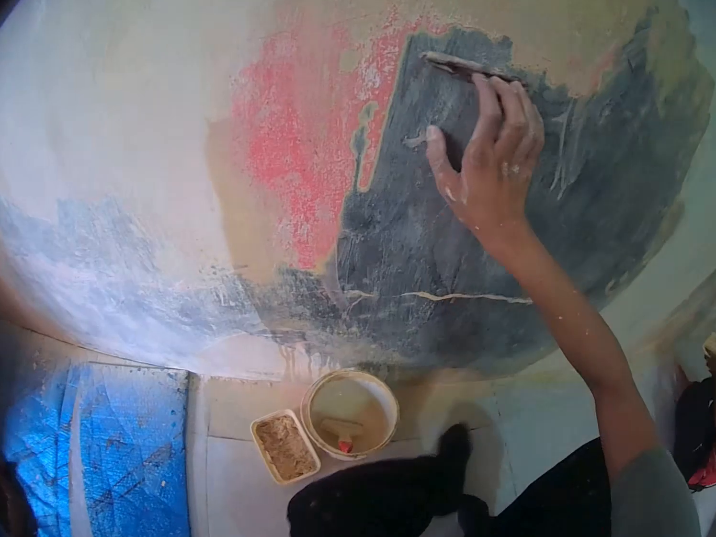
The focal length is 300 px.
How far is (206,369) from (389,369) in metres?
0.477

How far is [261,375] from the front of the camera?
67.7 cm

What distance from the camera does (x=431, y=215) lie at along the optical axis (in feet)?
1.071

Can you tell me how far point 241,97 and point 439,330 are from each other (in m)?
0.484

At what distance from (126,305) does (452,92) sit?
0.631 m

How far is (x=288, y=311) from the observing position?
0.465 meters

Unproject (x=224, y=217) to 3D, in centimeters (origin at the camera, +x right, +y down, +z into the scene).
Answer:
(-15.8, -6.1, 32.0)

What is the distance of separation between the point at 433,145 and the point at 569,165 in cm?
17.7

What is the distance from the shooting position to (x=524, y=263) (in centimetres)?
25.8

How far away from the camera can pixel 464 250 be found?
0.370m

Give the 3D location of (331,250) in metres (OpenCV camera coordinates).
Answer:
(-0.033, -0.023, 0.367)

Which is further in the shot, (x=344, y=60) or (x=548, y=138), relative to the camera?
(x=548, y=138)

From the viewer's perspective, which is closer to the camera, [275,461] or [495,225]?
[495,225]

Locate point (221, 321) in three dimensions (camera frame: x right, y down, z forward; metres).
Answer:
(-0.249, 0.093, 0.489)

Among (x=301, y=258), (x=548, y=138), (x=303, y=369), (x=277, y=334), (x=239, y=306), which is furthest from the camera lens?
(x=303, y=369)

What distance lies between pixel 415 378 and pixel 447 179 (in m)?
0.595

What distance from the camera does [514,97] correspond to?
0.186 m

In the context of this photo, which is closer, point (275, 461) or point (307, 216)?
point (307, 216)

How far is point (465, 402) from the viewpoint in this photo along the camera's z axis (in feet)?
2.359

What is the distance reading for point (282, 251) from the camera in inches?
14.41

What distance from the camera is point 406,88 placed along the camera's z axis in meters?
0.220

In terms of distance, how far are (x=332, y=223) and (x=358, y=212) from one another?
0.033 m

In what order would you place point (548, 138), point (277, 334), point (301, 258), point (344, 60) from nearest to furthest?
point (344, 60) < point (548, 138) < point (301, 258) < point (277, 334)
